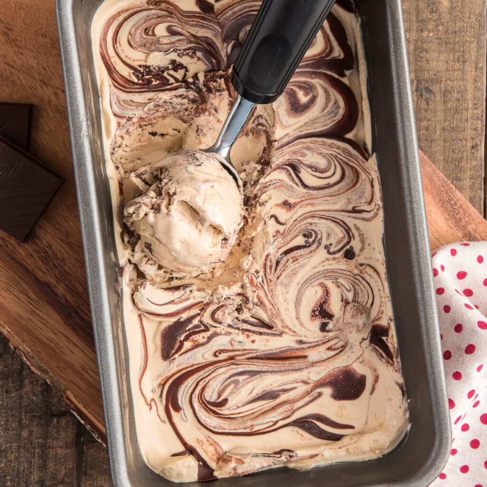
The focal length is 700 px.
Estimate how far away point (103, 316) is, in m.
0.266
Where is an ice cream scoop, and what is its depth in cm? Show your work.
Location: (188, 214)
Edges: (164, 266), (212, 157)
Span in pixels = sqrt((212 - 164)^2 + (266 - 157)^2) = 119 px
Physical span: about 4.8 cm
Depth = focal length * physical span / span in pixels = 700 * 4.8 / 119 = 28.2 cm
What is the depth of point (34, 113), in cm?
30.1
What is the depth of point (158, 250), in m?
0.285
